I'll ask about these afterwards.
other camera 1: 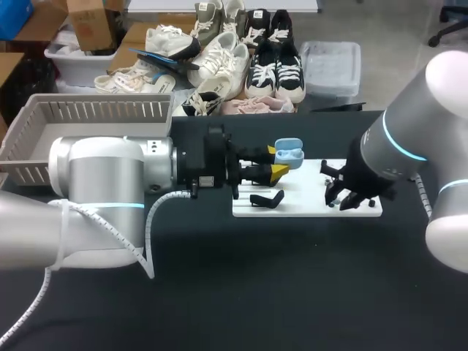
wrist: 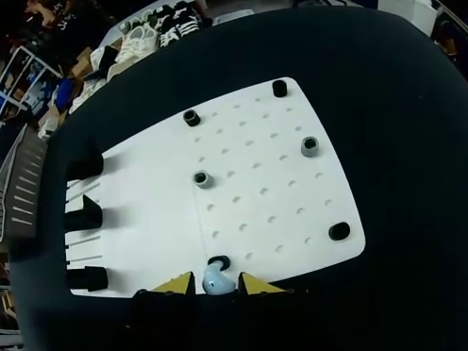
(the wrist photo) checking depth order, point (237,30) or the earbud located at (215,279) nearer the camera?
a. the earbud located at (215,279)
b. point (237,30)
a. the earbud located at (215,279)
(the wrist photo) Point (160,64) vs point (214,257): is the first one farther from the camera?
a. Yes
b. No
a. Yes
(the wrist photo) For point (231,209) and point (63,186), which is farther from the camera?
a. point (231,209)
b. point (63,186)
b. point (63,186)
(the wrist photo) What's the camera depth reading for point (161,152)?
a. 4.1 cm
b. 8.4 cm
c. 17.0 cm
c. 17.0 cm
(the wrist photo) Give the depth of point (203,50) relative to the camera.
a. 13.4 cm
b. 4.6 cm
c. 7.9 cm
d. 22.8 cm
d. 22.8 cm
